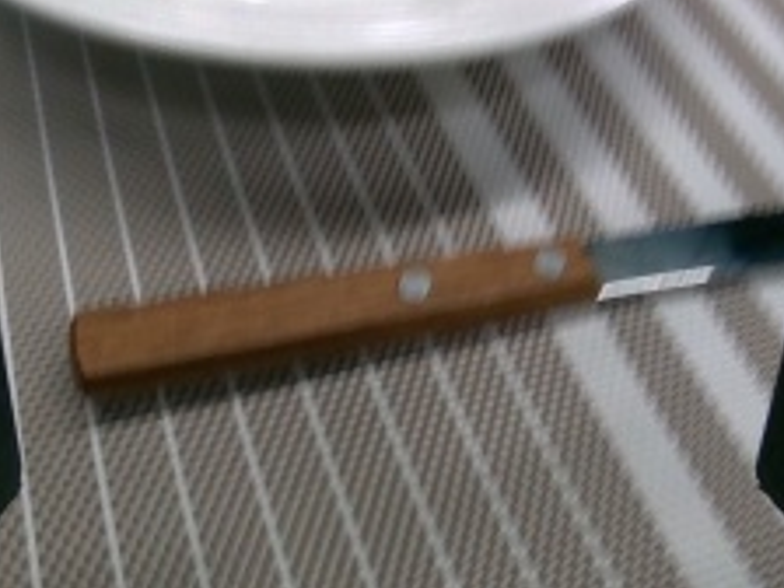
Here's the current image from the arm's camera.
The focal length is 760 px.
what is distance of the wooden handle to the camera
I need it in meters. 0.13
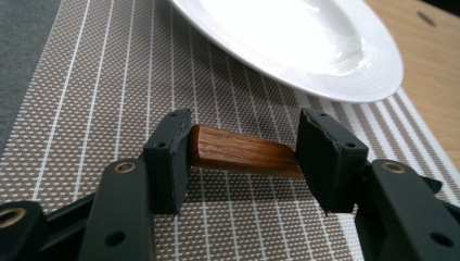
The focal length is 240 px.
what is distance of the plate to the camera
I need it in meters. 0.21
